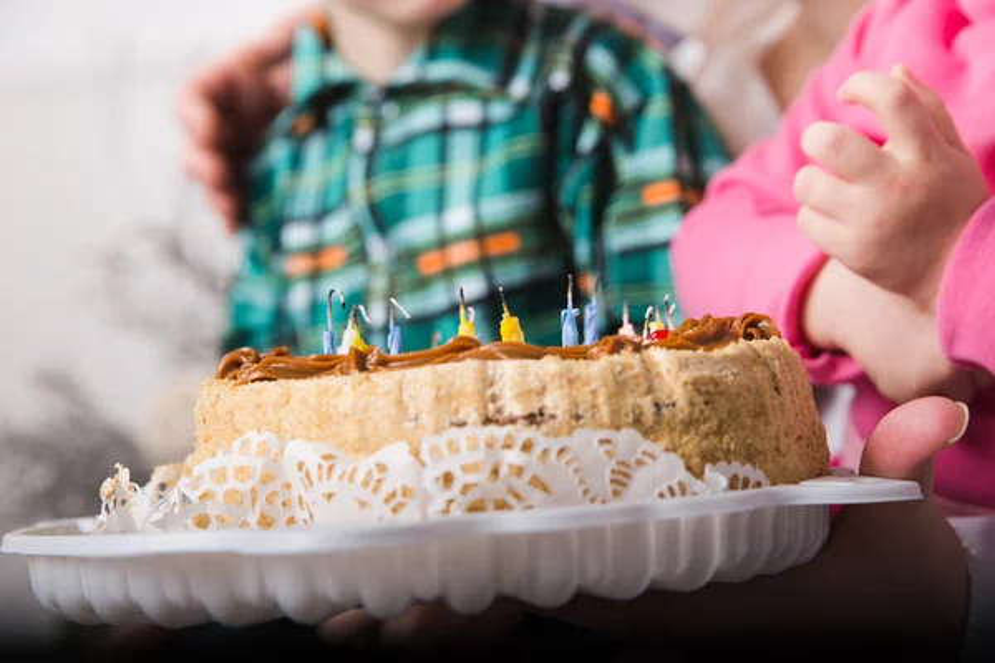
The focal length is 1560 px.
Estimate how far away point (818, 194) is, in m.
0.63
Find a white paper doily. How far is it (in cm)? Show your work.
Pixel: (410, 481)
Opposite edges: (101, 496), (758, 471)
Span in the image = √((758 − 101)² + (496 − 471)²) = 657 px
Real span ≈ 22.2 cm
Depth = focal length × real span ÷ span in the image = 1560 × 22.2 ÷ 657 = 52.7 cm
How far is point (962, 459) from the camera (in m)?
0.74
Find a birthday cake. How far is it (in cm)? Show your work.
Pixel: (486, 426)
Opposite edges: (103, 486), (810, 396)
Span in the image = √((810 − 103)² + (486 − 396)²) = 713 px
Real span ≈ 24.8 cm
Depth = focal length × real span ÷ span in the image = 1560 × 24.8 ÷ 713 = 54.3 cm
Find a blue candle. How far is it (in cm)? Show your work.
Pixel: (569, 317)
Opposite edges: (569, 347), (571, 274)
Span in the image = √((571 − 569)² + (347 − 274)²) = 73 px
Real span ≈ 3.0 cm
Depth = focal length × real span ÷ span in the image = 1560 × 3.0 ÷ 73 = 64.1 cm
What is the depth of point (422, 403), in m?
0.54
